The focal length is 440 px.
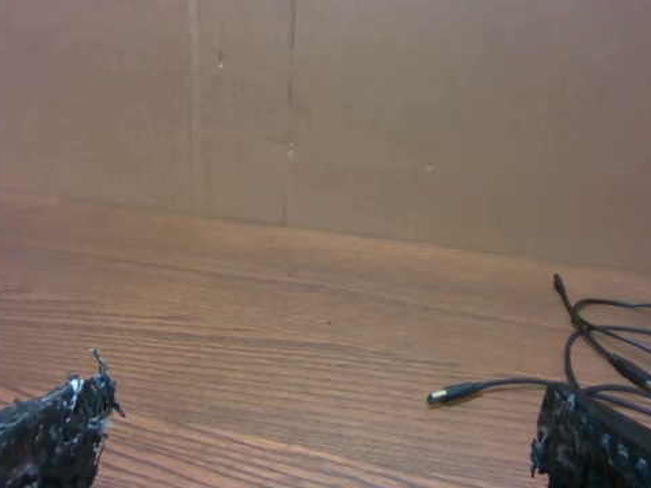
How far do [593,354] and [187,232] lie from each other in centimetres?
51.3

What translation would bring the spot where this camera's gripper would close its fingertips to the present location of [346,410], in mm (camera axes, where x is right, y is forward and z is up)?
(16, 245, -94)

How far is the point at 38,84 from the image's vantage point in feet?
2.17

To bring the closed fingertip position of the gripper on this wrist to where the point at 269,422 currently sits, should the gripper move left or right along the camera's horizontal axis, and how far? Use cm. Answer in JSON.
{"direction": "left", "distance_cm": 4.2}

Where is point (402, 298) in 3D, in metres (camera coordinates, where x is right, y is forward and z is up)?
(0.086, 0.492, -0.061)

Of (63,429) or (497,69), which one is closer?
(63,429)

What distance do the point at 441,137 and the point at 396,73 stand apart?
100 mm

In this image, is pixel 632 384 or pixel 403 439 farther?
pixel 632 384

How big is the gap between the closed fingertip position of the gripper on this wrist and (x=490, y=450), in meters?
0.27

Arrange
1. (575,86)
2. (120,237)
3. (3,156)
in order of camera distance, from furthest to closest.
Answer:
1. (3,156)
2. (120,237)
3. (575,86)

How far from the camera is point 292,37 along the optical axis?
1.850 feet

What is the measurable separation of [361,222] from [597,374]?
13.68 inches

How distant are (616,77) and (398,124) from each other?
25.6 cm

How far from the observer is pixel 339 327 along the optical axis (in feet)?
1.44

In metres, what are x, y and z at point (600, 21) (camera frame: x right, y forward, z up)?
(0.310, 0.489, 0.252)

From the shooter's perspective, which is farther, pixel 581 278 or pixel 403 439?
pixel 581 278

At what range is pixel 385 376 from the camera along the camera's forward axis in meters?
0.38

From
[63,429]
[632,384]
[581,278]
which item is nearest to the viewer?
[63,429]

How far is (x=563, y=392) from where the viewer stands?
0.288ft

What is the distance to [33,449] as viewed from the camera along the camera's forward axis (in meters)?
0.07

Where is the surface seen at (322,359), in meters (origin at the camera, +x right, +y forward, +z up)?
(-0.003, 0.393, -0.103)

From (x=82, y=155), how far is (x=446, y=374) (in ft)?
2.07

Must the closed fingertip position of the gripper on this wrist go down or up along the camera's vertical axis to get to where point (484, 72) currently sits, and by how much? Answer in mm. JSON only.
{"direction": "up", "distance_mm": 244}

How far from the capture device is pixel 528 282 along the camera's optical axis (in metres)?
0.54

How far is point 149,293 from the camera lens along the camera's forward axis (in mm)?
477

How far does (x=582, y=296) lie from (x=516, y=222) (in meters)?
0.13

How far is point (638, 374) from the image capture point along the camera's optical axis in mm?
382
